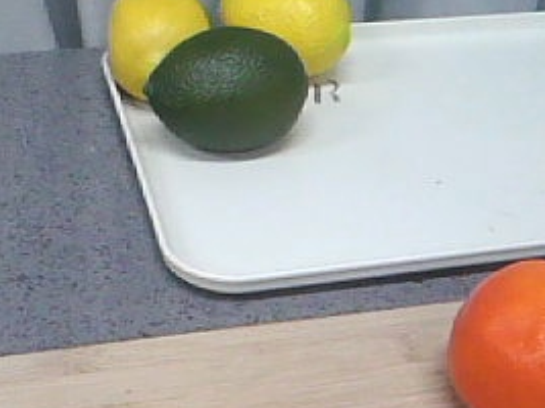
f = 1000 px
Compared to 200 millimetres, is the dark green fruit wider?
Options: Yes | No
No

Could you work out the distance between the tray at (x=478, y=139) and the yellow lemon at (x=288, y=1)?
Options: 48 millimetres | 135 millimetres | 80 millimetres | 226 millimetres
135 millimetres

